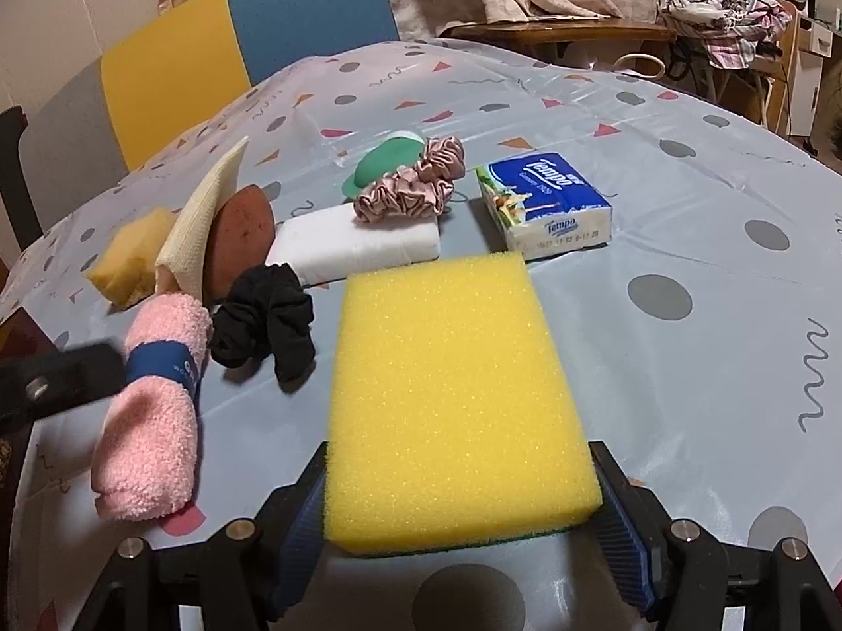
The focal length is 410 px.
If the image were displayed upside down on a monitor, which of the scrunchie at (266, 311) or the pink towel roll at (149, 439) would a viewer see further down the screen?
The scrunchie.
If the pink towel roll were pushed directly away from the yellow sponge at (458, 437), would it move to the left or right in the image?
Left.
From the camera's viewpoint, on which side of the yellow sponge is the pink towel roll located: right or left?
Left.
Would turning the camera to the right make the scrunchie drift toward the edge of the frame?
Yes.
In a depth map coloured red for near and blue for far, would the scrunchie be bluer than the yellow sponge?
Yes.
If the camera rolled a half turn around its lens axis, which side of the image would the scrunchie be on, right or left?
Right.
